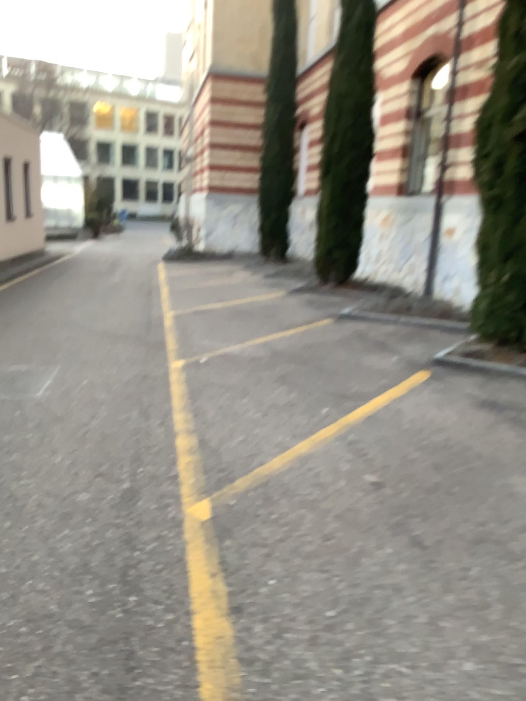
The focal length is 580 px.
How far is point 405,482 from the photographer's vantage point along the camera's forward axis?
3465 mm

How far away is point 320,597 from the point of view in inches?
94.6

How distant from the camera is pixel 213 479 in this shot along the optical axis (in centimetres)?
345

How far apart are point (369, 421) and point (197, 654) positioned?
2.63 m

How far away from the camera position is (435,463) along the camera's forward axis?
146 inches

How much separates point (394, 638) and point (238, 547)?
2.80 ft

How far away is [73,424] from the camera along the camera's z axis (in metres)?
4.24

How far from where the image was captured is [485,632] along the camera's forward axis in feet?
7.25

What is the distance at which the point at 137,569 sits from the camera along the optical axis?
8.36 ft

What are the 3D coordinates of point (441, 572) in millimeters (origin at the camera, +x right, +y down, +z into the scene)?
(806, 1033, 2596)

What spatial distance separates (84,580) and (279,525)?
3.19 ft

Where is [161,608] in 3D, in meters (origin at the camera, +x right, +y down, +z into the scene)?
(-0.40, 1.06, 2.30)

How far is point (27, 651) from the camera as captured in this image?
2033 mm

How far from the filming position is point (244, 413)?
15.0ft

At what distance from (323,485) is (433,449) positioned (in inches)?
37.3

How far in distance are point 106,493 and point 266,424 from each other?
1.45m

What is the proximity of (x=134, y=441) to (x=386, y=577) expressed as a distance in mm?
2058

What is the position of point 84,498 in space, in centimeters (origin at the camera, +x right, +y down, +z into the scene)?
(-97, 85, 316)
